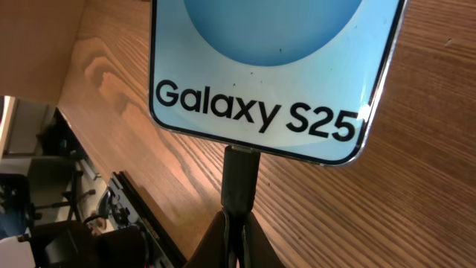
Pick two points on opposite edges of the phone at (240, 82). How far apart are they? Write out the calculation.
True span ≈ 6.8 cm
Edge pixels: (149, 82), (384, 82)
Span in the image = 384 - 149 = 235 px
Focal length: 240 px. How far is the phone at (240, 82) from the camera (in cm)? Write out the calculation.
Distance = focal length * true span / span in the image = 240 * 6.8 / 235 = 6.9 cm
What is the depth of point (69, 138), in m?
2.055
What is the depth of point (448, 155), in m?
0.184
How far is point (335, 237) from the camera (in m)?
0.229
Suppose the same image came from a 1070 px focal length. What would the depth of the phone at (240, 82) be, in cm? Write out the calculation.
Distance = focal length * true span / span in the image = 1070 * 6.8 / 235 = 31.0 cm
